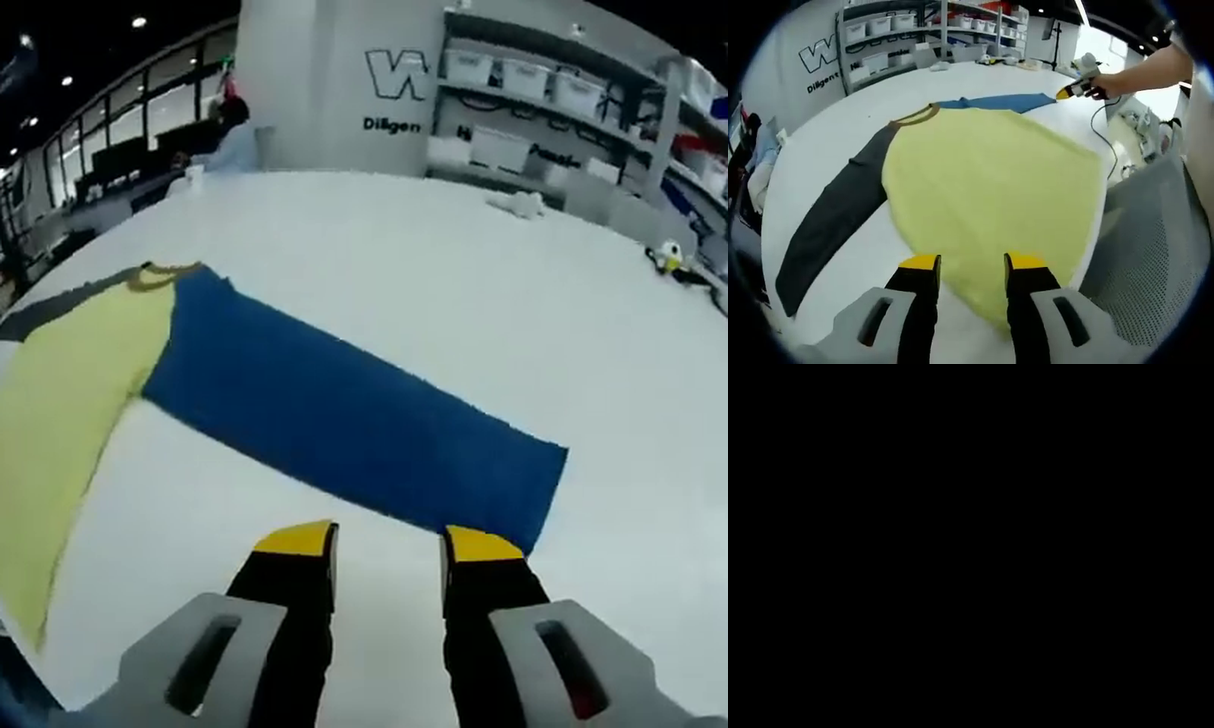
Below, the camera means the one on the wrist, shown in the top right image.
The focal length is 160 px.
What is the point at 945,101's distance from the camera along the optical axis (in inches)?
16.29

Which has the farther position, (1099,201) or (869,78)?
(869,78)

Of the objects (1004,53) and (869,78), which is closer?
(869,78)

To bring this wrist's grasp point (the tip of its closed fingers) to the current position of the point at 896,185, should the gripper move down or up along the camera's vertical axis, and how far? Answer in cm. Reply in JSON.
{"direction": "up", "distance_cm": 4.5}

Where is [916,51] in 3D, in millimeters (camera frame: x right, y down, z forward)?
(-783, -1779, 1556)

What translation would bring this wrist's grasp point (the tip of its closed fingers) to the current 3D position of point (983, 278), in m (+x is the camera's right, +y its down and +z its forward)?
(0.012, 0.049, 0.020)

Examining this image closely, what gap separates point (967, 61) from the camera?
1260mm

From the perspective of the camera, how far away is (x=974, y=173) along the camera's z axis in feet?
0.781

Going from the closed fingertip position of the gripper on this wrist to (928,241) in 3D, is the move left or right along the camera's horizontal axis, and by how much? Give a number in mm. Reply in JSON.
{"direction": "left", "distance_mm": 48}

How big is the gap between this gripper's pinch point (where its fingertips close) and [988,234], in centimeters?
5.8

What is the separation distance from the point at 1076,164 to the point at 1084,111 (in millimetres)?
410

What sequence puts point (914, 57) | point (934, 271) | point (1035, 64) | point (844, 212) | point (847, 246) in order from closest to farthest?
1. point (934, 271)
2. point (847, 246)
3. point (844, 212)
4. point (1035, 64)
5. point (914, 57)

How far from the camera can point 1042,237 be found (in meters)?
0.175

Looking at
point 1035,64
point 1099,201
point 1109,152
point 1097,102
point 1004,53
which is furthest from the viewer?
point 1004,53

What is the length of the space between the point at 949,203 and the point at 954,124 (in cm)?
19.9

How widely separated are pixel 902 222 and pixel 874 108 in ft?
1.482

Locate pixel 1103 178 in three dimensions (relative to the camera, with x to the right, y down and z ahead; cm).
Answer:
(26.0, -0.6, 24.7)

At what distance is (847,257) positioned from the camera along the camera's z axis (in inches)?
5.46

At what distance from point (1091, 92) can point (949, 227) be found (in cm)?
52.1

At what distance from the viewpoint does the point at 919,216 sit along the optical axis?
18.7 centimetres

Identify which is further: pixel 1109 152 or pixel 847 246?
pixel 1109 152

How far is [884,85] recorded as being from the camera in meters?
0.646

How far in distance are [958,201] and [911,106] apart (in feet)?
1.198

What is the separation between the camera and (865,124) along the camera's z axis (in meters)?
0.349

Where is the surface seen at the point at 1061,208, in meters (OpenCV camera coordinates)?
(0.125, 0.038, 0.203)

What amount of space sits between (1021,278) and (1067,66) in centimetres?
385.7

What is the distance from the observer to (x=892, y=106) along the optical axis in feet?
1.381
